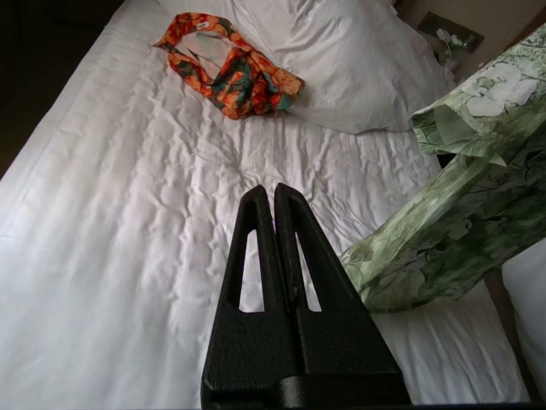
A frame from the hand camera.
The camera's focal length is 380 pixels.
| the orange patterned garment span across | 7.8in |
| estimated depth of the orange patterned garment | 40.4in |
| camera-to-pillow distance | 42.9in |
